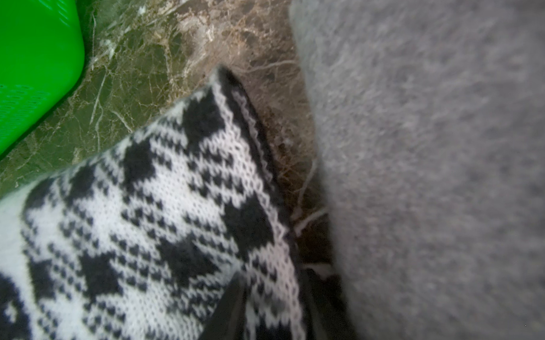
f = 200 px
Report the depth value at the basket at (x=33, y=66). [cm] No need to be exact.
15 cm.
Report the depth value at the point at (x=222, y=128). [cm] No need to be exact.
8 cm.
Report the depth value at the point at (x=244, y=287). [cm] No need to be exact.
9 cm.
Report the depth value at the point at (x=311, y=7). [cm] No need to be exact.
7 cm.
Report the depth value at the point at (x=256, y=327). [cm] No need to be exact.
8 cm.
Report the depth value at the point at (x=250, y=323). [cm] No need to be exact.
8 cm.
